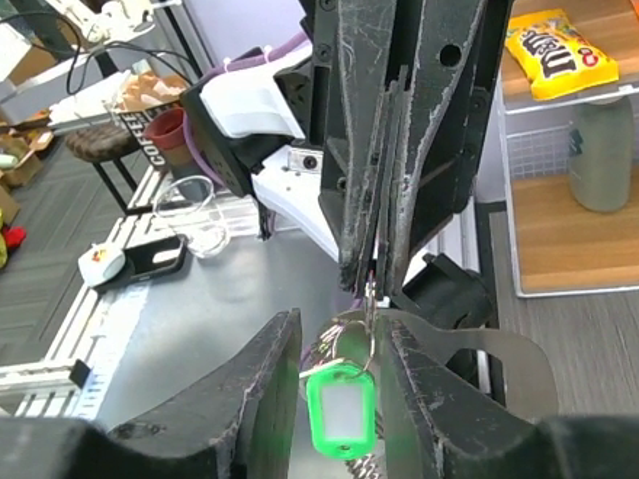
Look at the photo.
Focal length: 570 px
**Question:** How far does the camera sit from point x=208, y=341?
**Answer:** 28.2 inches.

**Question:** As seen in the photo, which lies farther from the camera: point x=70, y=369 or point x=485, y=410?
**Answer:** That's point x=70, y=369.

**Question:** Of the two, point x=433, y=193 and point x=571, y=231, which is closest to the camera?
**Answer:** The closer one is point x=433, y=193.

**Question:** Say which is more distant from the camera: point x=543, y=254 or point x=278, y=455.
**Answer:** That's point x=543, y=254.

**Question:** Next, the distance between point x=485, y=410 and point x=543, y=254.
**Answer:** Around 23.5 inches, point to point.

